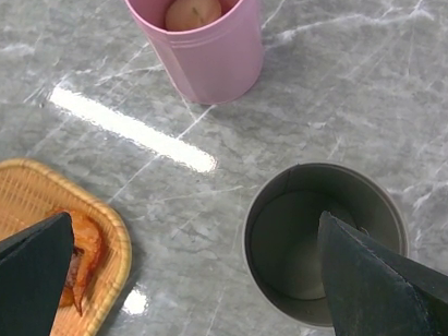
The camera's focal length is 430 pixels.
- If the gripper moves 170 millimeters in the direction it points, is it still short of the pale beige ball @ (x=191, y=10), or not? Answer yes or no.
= Yes.
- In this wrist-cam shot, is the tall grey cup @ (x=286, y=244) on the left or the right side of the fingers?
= right
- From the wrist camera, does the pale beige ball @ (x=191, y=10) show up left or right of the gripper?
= left
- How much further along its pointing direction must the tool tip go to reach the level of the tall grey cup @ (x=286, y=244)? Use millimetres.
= 129
